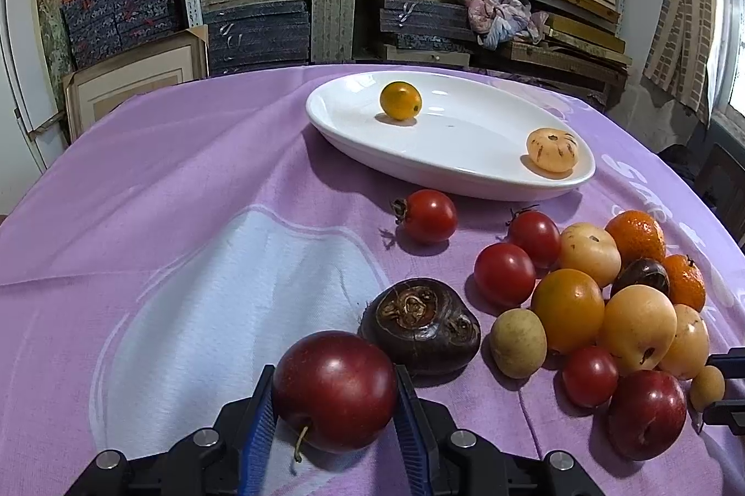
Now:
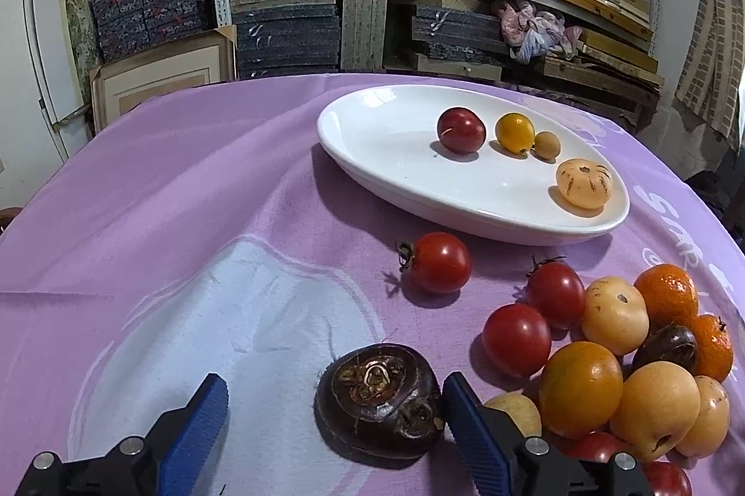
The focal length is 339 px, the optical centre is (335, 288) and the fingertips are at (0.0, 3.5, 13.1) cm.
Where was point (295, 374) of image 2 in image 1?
[316, 316]
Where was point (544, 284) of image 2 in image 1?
[523, 230]
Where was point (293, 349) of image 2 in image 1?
[311, 297]
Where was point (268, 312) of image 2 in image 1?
[283, 272]
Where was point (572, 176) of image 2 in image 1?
[541, 144]
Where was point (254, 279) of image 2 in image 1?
[267, 245]
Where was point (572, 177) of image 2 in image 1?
[541, 144]
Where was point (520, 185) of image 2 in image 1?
[496, 154]
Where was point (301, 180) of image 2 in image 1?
[298, 157]
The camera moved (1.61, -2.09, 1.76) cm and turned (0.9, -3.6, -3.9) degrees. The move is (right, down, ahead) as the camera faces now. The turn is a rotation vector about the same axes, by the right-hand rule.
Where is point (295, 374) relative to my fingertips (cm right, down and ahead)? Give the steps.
Same point in image 1: (316, 316)
Lens distortion: small
With the camera's turn undone = (316, 316) rotated by (-0.9, 3.6, 3.9) degrees = (335, 321)
Shift in y = 321 - 374 = -53 px
Pixels from centre = 321 - 288 = 33 px
Depth = (focal length · move down - pixels from centre · move ahead) / shift = (339 · (-2.09) - 33 · 1.76) / (-53) = (-708.51 - 58.08) / (-53) = -766.59 / (-53) = 14.5 cm
Right of the camera ≈ -1.8 cm
Down from the camera ≈ 3.8 cm
Offset = (right, down, depth) - fingertips = (-1.8, 3.8, 14.5) - (0.0, 3.5, 13.1) = (-1.8, 0.3, 1.4) cm
Between the fingers? maybe
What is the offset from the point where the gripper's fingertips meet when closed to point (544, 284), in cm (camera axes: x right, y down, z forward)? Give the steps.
Same point in image 1: (523, 230)
Lens distortion: too large to triangulate
Estimated depth ≈ 13.9 cm
Right of the camera ≈ 9.9 cm
Down from the camera ≈ -0.2 cm
Offset = (right, down, depth) - fingertips = (9.9, -0.2, 13.9) - (0.0, 3.5, 13.1) = (9.9, -3.7, 0.8) cm
Between the fingers? no
